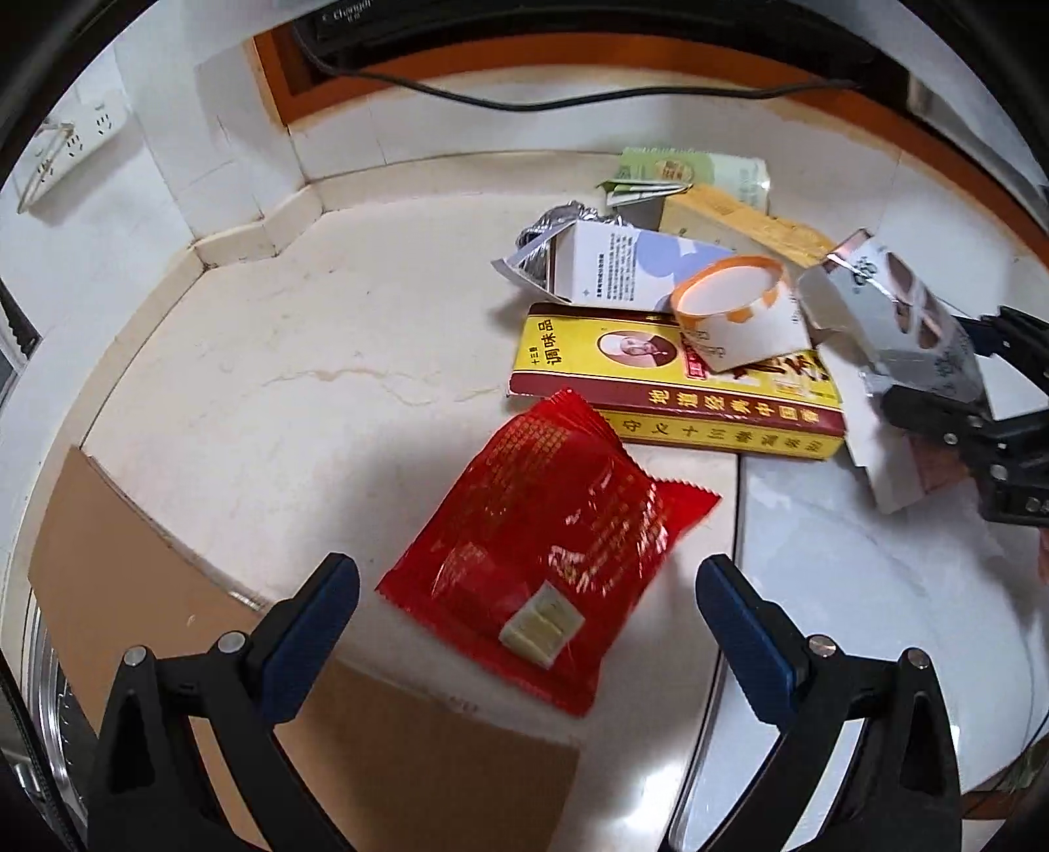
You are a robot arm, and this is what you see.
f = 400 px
Q: If the image were displayed upside down on a monitor, which of the red foil snack packet at (x=551, y=544) or the paper cake cup would a viewer see further down the screen?
A: the paper cake cup
Q: If a horizontal line swept down the image from its top edge, which would it touch first, the paper cake cup or the red foil snack packet at (x=551, y=544)?
A: the paper cake cup
Q: If a vertical line swept across the image from right to left, which would it hit last: the red foil snack packet at (x=551, y=544) or the paper cake cup?
A: the red foil snack packet
Q: Along the image's horizontal, which way should someone push the red foil snack packet at (x=551, y=544) to move it toward the paper cake cup, left or right?
A: right
